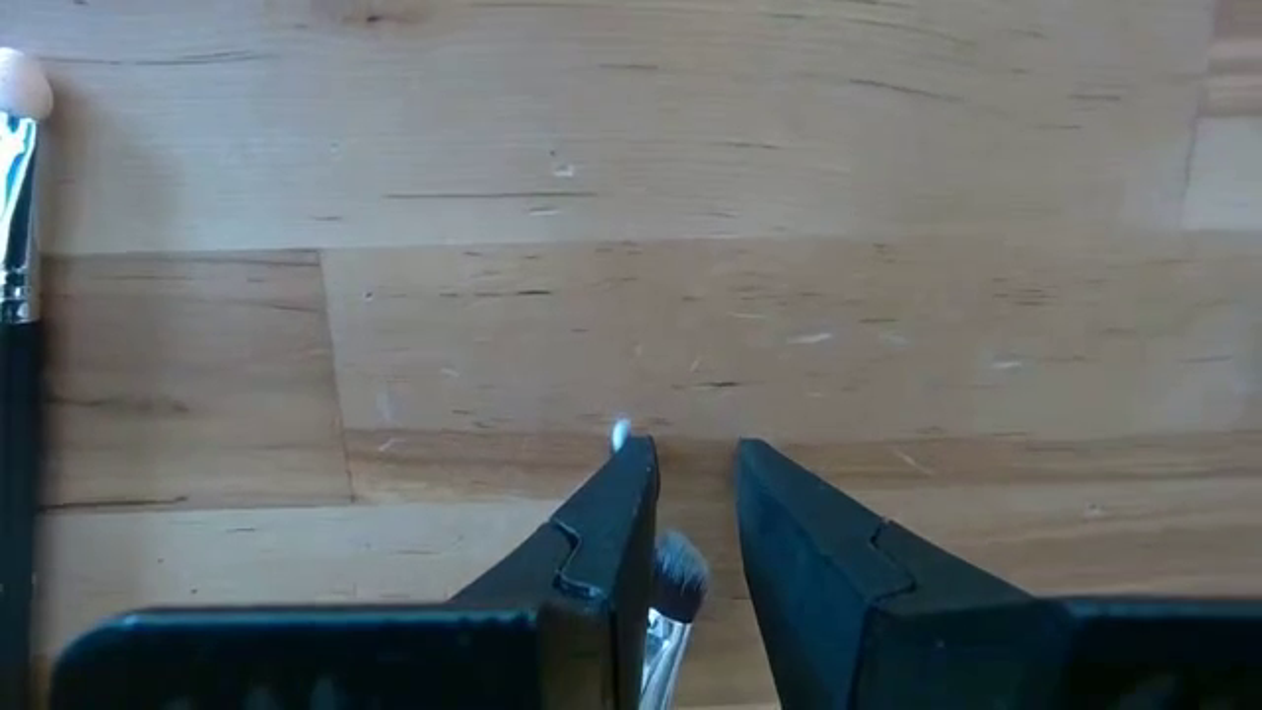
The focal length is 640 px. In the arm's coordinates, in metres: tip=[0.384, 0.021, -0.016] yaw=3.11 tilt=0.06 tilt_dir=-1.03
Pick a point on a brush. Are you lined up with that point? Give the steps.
Brush: at (24, 81)
Where the gripper would land: (705, 465)
Offset right in the image ≈ -0.090 m
Offset up in the image ≈ 0.059 m
Image right, in the arm's axes = (cos(yaw), sin(yaw)) = (cos(3.11), sin(3.11)) = (-1.000, 0.032)
Image up, in the arm's axes = (-sin(yaw), cos(yaw)) = (-0.032, -1.000)
Move = offset right × image right + offset up × image up = -0.090 × (-1.000, 0.032) + 0.059 × (-0.032, -1.000) = (0.088, -0.062) m
Target = tip + move = (0.384, 0.021) + (0.088, -0.062) = (0.472, -0.041) m
Length of the move = √(0.088² + (-0.062)²) = 0.108 m
Lined up (within 0.02 m)? 0.108 ≥ 0.02, so no
